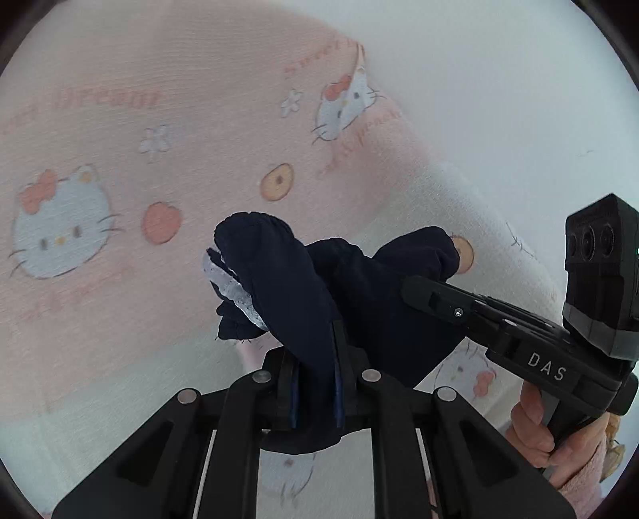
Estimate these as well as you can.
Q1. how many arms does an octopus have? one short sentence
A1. An octopus has eight arms.

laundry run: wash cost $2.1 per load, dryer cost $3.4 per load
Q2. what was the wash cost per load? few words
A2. $2.1 per load

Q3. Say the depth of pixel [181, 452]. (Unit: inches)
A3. About 1.8 inches

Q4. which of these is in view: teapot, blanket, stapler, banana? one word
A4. Blanket

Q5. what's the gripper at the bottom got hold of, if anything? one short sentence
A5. It's holding a bunched-up piece of dark navy fabric.

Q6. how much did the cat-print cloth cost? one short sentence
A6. I can't tell its cost from the photo.

